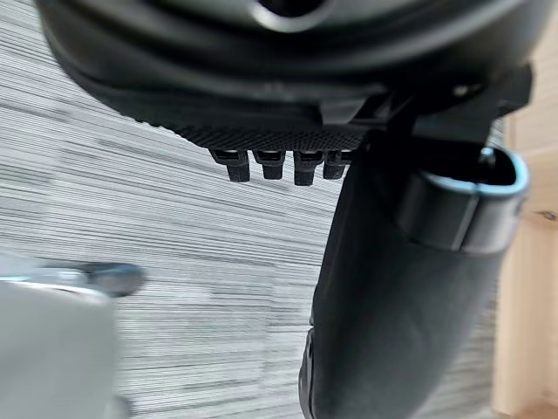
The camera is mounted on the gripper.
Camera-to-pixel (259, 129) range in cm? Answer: 6.1 centimeters.
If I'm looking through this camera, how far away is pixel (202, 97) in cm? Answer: 4.9 centimeters.
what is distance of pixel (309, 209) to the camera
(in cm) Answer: 71.8 centimeters.
